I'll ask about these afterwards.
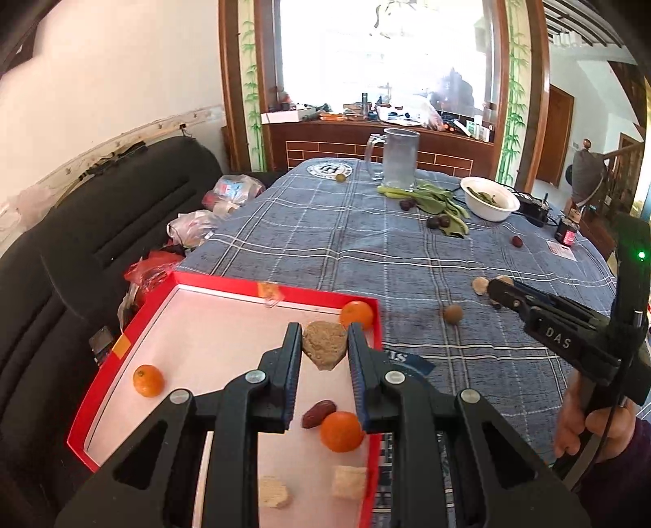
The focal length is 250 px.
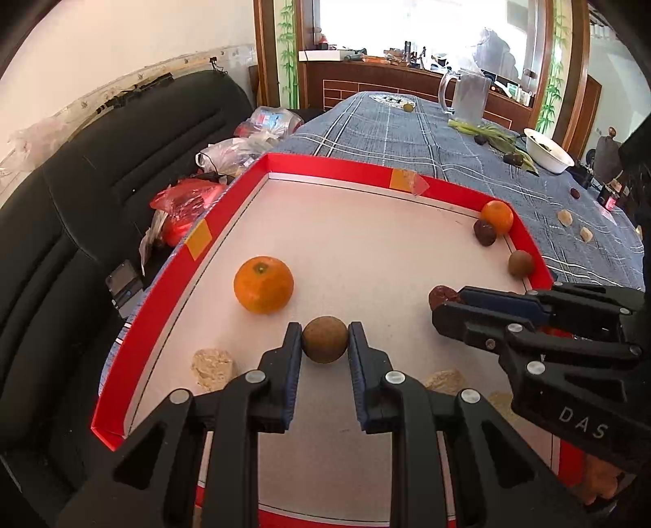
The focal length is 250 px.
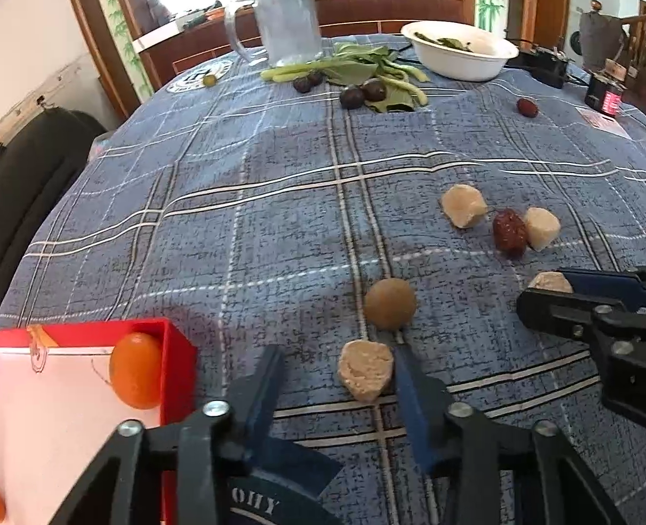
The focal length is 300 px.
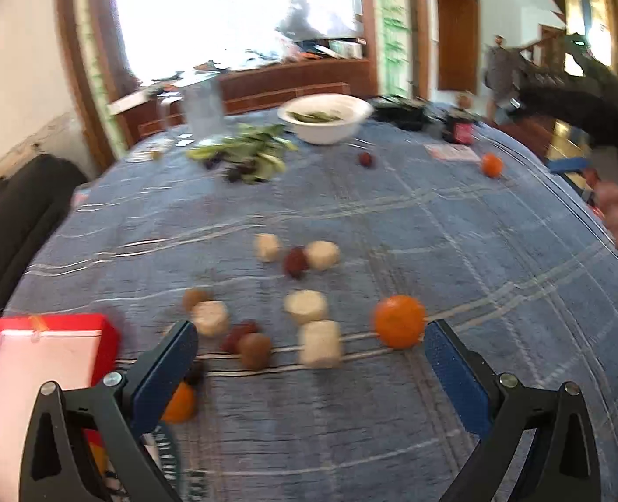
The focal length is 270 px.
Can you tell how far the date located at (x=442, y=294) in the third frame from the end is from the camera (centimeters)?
The date located at (x=442, y=294) in the third frame from the end sits about 12.7 centimetres away.

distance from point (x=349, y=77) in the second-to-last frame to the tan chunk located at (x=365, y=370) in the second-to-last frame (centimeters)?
Just about 31.8 centimetres.

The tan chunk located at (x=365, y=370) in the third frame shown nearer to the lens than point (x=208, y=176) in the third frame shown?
Yes

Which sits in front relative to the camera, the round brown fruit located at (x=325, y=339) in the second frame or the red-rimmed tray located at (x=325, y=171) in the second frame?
The round brown fruit is the nearer one.

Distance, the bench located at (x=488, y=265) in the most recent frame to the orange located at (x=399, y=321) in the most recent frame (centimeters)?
Best guess: 12.4 centimetres.

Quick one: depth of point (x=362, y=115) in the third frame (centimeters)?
I'd say 24.2 centimetres.

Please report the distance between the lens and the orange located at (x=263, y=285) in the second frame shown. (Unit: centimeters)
It's about 12.2 centimetres away.

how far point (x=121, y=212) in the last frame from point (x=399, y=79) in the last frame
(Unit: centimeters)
About 127.5 centimetres apart.

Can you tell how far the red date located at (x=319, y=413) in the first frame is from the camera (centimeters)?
That's 17.3 centimetres.

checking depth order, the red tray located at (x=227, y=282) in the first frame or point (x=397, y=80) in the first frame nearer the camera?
That's the red tray located at (x=227, y=282) in the first frame.

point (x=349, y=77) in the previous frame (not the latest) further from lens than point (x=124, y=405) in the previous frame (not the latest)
Yes

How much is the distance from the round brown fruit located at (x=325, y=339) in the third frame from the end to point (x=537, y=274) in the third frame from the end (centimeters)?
About 18.4 centimetres.

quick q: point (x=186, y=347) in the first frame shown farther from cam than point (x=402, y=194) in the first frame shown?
No

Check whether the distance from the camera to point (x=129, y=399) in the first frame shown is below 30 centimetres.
Yes

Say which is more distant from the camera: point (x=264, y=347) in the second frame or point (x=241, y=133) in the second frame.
Point (x=241, y=133) in the second frame is further.

